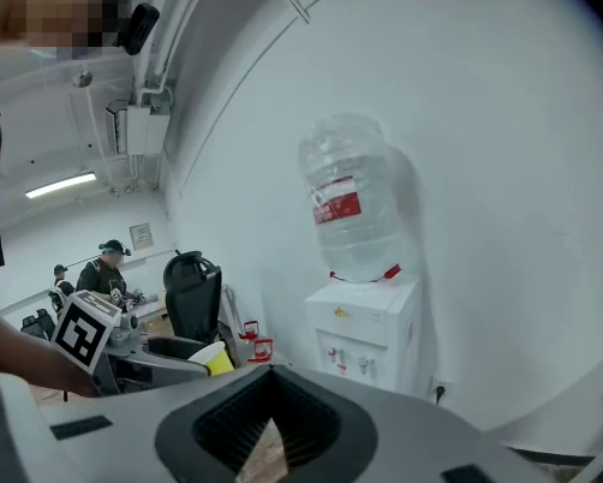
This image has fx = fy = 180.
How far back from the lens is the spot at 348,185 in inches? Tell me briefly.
Estimated at 17.5 inches.
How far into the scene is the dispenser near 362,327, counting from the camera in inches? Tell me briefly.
16.5 inches or so.
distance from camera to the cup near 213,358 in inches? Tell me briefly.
Close to 7.0 inches.
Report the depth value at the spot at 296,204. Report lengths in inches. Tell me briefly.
34.6 inches.
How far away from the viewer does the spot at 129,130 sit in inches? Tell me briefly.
54.4 inches or so.
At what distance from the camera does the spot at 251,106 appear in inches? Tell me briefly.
Looks like 37.0 inches.
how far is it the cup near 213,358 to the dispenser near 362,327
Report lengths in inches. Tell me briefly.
Straight line: 14.3 inches.
